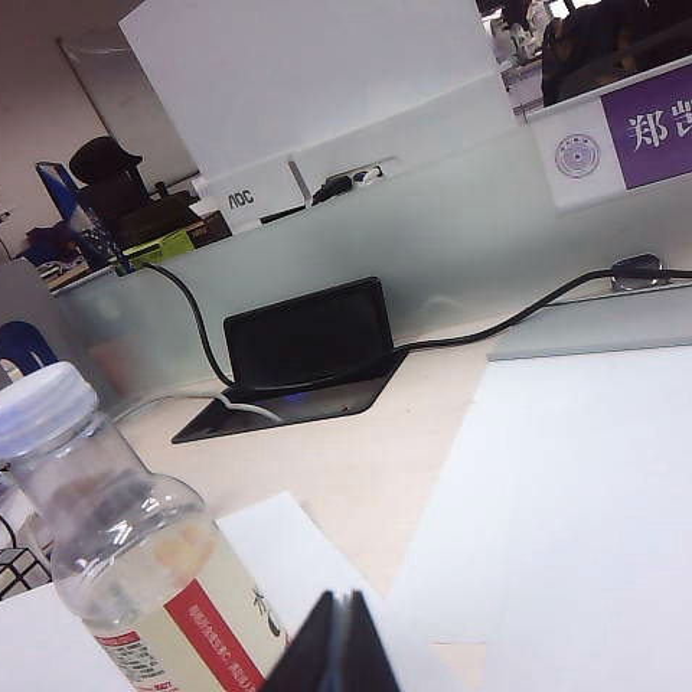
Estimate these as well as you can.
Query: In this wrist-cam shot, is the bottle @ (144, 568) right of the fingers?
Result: no
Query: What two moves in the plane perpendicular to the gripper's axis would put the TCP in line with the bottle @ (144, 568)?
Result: 92 mm left; 125 mm down
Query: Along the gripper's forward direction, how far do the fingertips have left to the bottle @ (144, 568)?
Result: 107 mm
